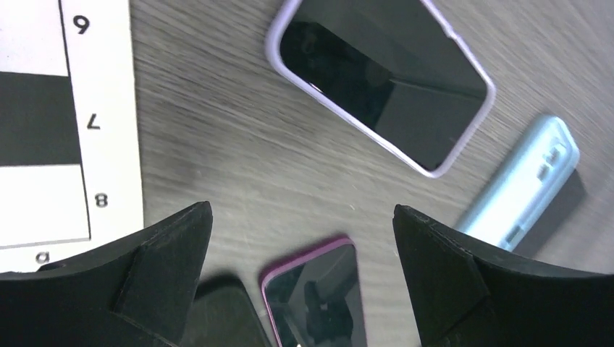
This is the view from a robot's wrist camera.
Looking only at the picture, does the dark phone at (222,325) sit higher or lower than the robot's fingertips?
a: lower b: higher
a
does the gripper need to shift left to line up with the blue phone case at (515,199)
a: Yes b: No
b
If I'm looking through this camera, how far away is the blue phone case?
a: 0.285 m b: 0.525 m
a
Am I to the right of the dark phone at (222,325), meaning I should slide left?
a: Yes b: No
a
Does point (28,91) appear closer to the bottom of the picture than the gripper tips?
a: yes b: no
b
